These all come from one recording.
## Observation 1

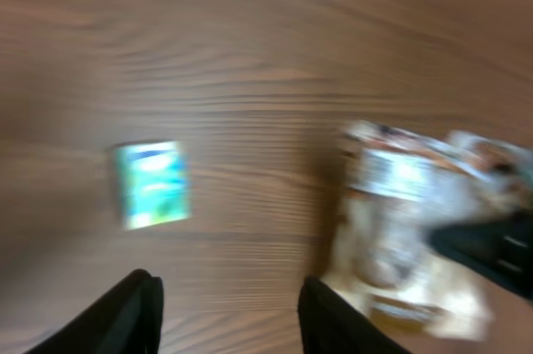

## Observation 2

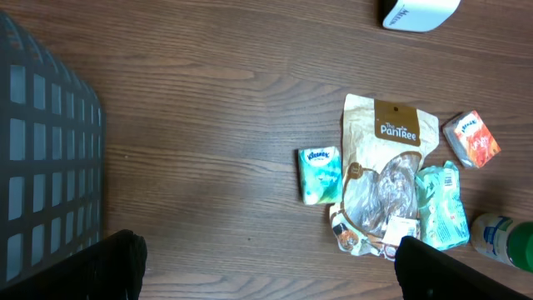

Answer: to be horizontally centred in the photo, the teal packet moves left.
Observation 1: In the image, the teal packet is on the left.
